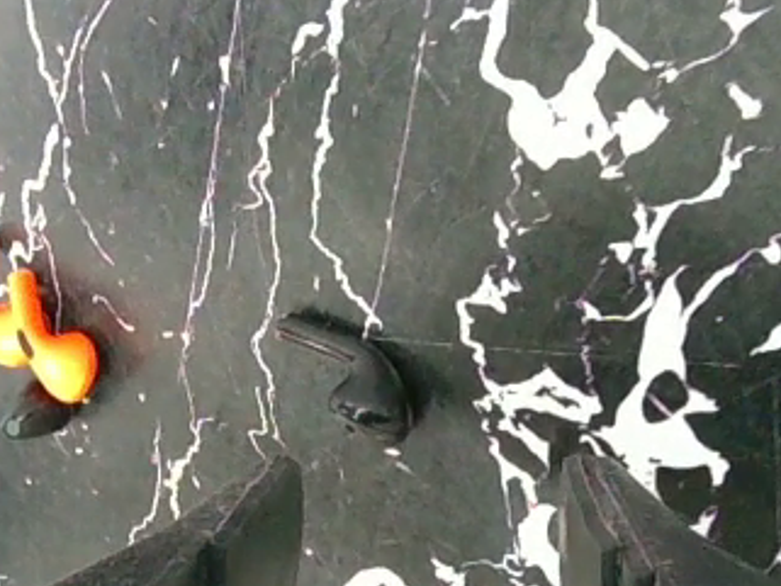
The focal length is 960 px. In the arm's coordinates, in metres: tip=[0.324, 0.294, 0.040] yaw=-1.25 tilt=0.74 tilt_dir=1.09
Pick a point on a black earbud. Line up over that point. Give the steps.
Black earbud: pixel (368, 397)
Going straight down, the gripper lands at: (501, 421)
Offset right in the picture: about -0.022 m
Offset up in the picture: about 0.003 m
Picture right, in the arm's axes = (cos(yaw), sin(yaw)) = (cos(-1.25), sin(-1.25)) = (0.315, -0.949)
Picture up, in the arm's axes = (-sin(yaw), cos(yaw)) = (0.949, 0.315)
Move = offset right * picture right + offset up * picture up = -0.022 * (0.315, -0.949) + 0.003 * (0.949, 0.315) = (-0.004, 0.022) m
Goal = tip + move = (0.324, 0.294) + (-0.004, 0.022) = (0.320, 0.316) m
Length of the move = sqrt((-0.004)^2 + 0.022^2) = 0.022 m
Lined up to begin with (within 0.02 m)? 0.022 >= 0.02, so no
